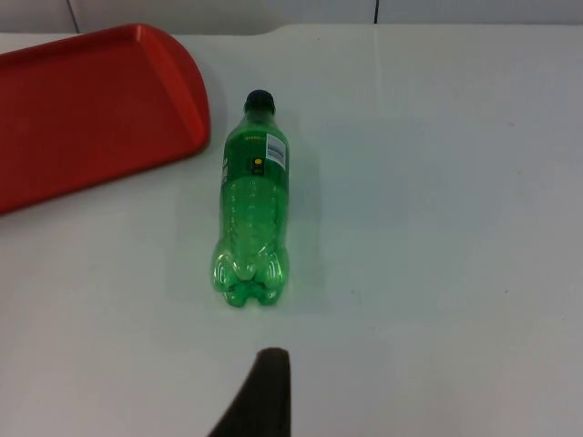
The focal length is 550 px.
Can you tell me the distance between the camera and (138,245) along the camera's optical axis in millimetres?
500

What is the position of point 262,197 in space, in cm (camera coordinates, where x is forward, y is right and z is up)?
(45.9, -2.3, 3.1)

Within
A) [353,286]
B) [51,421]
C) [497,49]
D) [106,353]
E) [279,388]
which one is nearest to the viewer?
[279,388]

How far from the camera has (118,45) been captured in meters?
0.694

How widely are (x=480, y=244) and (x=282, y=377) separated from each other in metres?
0.432

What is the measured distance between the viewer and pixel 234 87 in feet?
2.118

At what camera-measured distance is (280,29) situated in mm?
724

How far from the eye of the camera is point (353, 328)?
1.453 feet

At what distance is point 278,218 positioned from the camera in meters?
0.459

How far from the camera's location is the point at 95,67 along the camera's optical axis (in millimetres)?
667

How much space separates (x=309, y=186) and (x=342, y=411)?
227 millimetres

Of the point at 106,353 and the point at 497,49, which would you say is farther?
the point at 497,49

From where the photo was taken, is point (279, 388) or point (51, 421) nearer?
point (279, 388)

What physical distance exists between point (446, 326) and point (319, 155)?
222 millimetres

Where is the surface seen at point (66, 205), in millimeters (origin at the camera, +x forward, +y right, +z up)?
(532, -214, 28)

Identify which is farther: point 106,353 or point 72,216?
point 72,216

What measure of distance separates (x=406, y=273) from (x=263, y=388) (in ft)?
1.302

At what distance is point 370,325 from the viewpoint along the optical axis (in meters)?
0.444

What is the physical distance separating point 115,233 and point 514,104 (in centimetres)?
44.6

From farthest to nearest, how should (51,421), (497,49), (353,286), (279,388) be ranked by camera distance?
(497,49) → (353,286) → (51,421) → (279,388)

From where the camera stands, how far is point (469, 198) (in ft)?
1.738

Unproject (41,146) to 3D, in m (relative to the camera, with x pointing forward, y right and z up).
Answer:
(0.579, -0.257, 0.091)

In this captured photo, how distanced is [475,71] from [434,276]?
1.011ft
